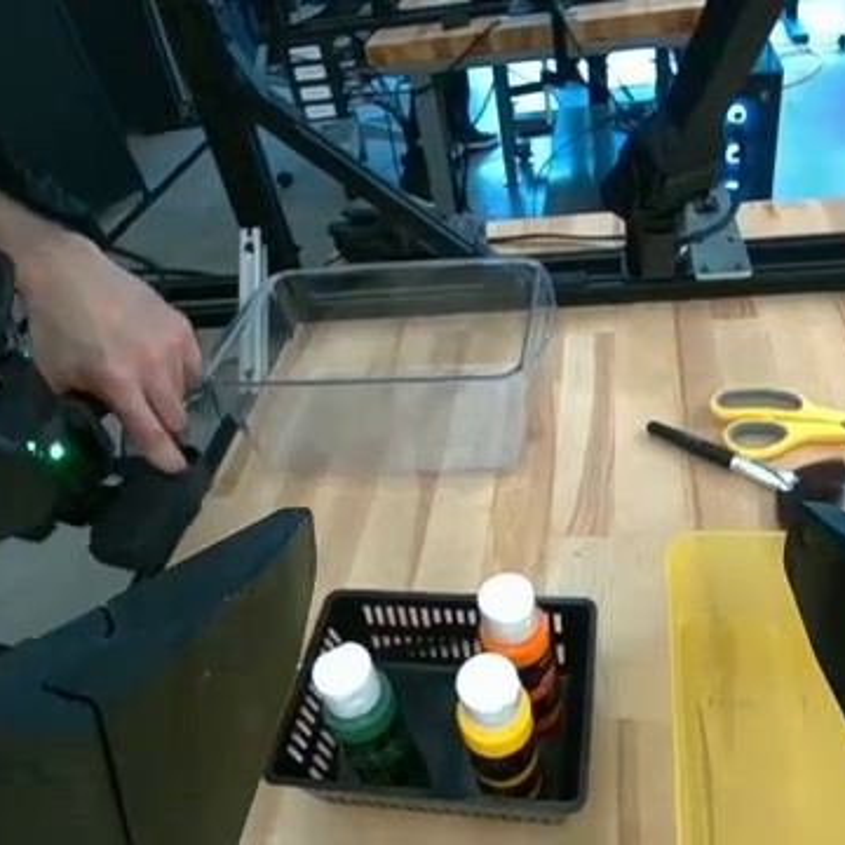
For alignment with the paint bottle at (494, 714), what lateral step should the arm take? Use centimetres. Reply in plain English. 1.3 centimeters left, roughly.
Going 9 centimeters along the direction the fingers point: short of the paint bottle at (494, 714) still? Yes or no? Yes.
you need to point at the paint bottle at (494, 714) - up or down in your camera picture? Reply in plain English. I'd say down.
